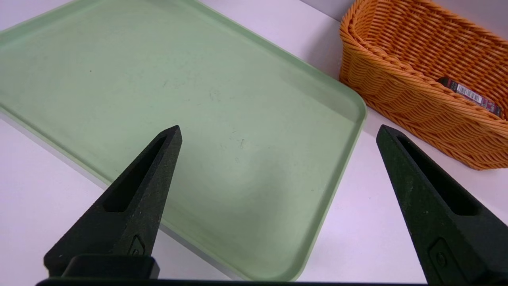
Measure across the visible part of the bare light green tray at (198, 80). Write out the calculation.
Real size ≈ 38.4 cm
Edge pixels: (18, 24), (329, 205)
Size in pixels = √((329 − 18)² + (205 − 24)²) = 360 px
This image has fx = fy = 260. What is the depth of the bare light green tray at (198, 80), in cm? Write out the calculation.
Distance = focal length × real size / size in pixels = 260 × 38.4 / 360 = 27.7 cm
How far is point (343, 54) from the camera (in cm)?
31.0
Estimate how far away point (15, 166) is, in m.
0.217
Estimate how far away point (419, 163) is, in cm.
9.1
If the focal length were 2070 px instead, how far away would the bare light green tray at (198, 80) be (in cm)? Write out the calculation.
Distance = focal length × real size / size in pixels = 2070 × 38.4 / 360 = 220.8 cm
